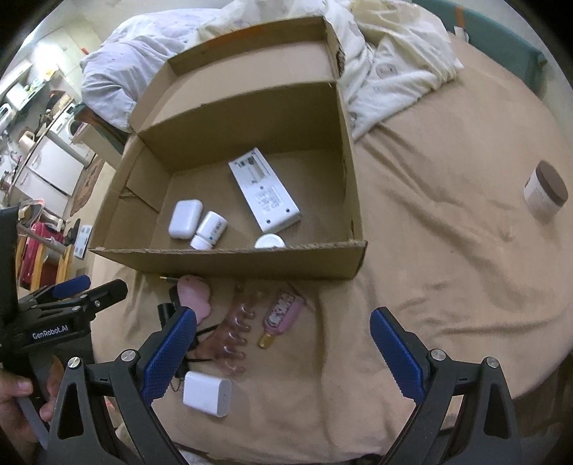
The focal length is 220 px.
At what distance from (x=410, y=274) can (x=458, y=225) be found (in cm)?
8.4

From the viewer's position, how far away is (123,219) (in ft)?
0.767

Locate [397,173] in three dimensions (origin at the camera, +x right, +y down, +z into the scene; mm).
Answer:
(134, -89, 228)

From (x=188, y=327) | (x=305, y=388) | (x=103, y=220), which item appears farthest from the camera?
(x=103, y=220)

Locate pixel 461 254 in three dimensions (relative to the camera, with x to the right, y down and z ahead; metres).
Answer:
(0.183, 0.007, 0.176)

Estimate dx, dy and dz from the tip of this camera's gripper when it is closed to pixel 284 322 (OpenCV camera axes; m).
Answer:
(-0.001, 0.033, 0.068)

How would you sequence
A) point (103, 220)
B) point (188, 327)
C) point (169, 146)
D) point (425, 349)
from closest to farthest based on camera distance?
point (425, 349)
point (188, 327)
point (103, 220)
point (169, 146)

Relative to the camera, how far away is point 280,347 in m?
0.195

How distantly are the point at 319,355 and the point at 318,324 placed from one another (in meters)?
0.030

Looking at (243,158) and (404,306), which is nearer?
(404,306)

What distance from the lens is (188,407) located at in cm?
18.6

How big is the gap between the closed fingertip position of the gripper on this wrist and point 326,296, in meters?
0.082

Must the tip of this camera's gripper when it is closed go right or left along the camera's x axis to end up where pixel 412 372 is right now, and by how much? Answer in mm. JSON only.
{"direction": "right", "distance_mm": 46}

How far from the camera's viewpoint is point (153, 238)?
0.949 feet

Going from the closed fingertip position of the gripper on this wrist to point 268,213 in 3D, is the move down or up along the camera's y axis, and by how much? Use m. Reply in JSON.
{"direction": "up", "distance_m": 0.073}

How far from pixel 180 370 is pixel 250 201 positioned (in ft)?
0.677

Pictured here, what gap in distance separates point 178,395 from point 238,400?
8.2 cm

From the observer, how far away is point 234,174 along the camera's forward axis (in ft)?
0.863

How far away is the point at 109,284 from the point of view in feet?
0.463

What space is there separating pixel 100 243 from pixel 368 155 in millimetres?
353

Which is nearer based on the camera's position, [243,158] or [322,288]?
[322,288]

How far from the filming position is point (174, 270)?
0.216m

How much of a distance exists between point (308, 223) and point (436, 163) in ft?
0.609

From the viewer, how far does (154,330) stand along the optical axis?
0.762ft

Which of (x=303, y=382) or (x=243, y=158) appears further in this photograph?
(x=243, y=158)

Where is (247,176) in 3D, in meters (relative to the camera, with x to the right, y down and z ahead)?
(-0.046, -0.087, 0.257)

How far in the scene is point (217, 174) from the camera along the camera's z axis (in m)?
0.298
